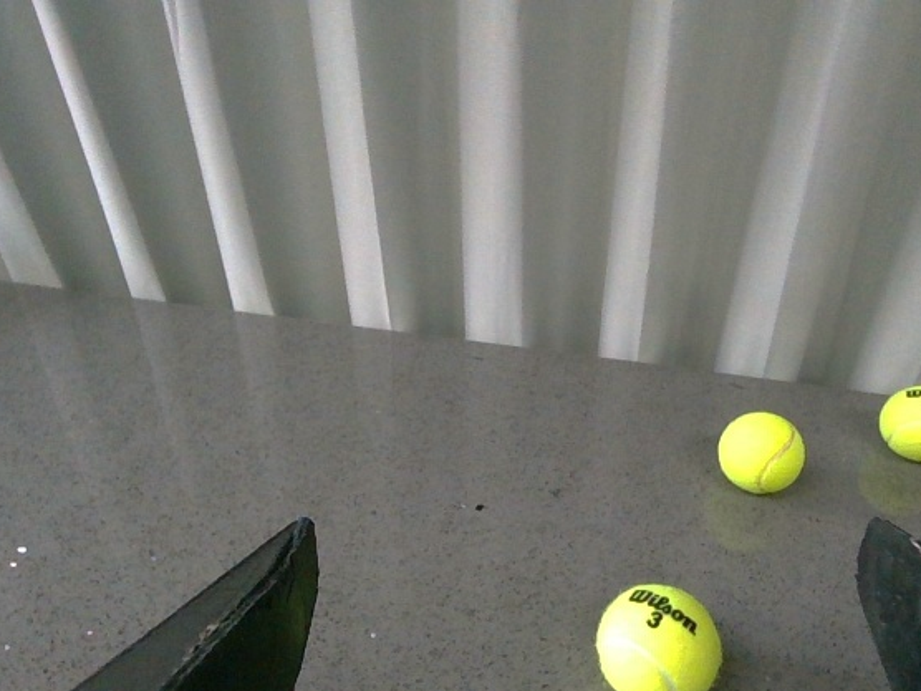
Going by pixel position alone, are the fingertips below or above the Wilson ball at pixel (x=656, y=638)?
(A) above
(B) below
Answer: A
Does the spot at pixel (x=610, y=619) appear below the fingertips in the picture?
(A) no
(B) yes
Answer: B
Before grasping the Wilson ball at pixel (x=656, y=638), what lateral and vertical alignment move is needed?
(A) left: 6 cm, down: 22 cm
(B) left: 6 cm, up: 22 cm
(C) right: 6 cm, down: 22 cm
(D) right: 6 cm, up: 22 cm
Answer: C
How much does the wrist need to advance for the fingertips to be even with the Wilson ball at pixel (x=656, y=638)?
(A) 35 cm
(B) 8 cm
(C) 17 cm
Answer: C
